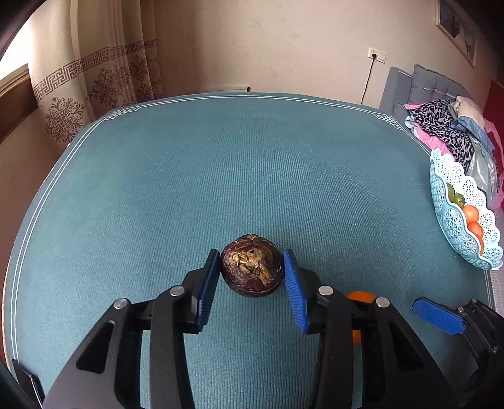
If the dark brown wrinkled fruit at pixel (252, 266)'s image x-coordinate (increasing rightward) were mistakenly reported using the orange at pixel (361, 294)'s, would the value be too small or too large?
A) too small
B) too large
B) too large
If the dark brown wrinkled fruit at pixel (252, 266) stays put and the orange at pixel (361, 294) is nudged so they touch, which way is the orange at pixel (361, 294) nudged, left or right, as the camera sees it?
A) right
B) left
B) left
